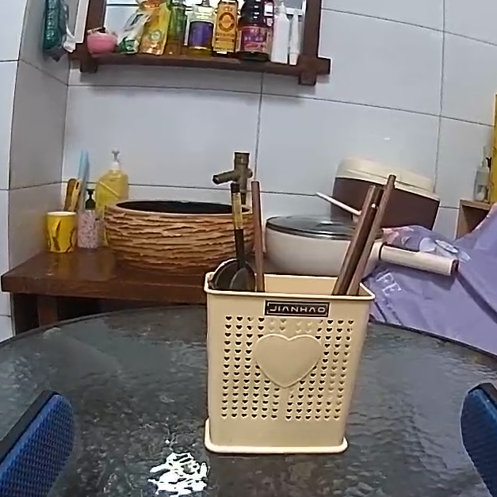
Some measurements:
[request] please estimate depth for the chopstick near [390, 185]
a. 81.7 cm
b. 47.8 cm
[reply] b
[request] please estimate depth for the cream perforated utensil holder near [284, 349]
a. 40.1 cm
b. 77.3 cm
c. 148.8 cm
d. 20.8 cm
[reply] a
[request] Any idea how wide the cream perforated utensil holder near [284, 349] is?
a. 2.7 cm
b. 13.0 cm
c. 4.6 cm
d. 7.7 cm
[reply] b
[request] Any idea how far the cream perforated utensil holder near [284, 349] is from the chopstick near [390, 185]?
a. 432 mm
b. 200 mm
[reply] b
